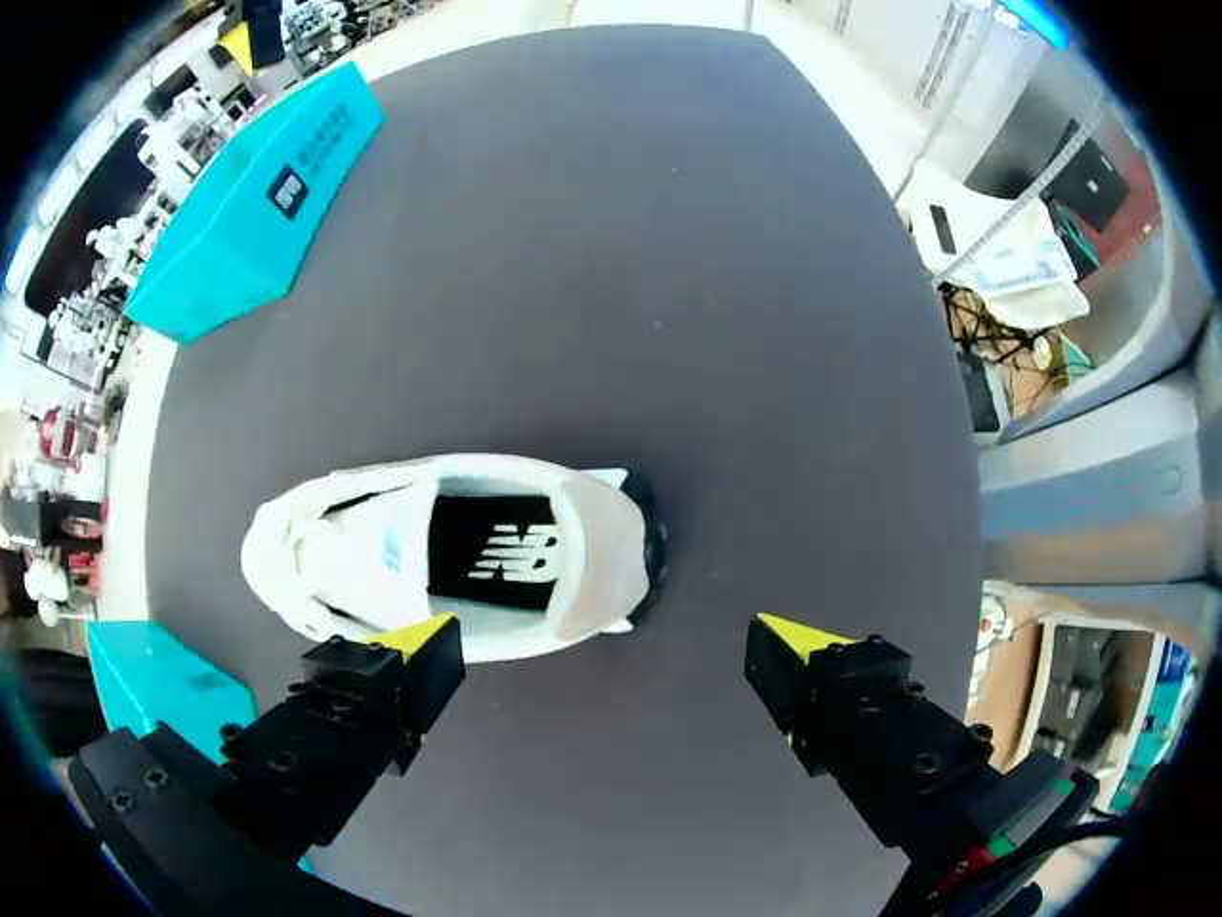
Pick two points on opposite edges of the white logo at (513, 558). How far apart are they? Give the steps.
Physical size ≈ 2.7 cm
Edge pixels: (513, 526), (513, 579)
Size in pixels = 579 - 526 = 53 px
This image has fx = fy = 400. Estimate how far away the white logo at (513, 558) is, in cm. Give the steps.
Depth = focal length · physical size / size in pixels = 400 · 2.7 / 53 = 20.4 cm
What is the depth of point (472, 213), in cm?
29.8
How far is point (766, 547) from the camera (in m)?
0.23
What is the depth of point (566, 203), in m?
0.29
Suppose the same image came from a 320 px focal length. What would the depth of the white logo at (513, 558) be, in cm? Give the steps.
Depth = focal length · physical size / size in pixels = 320 · 2.7 / 53 = 16.3 cm
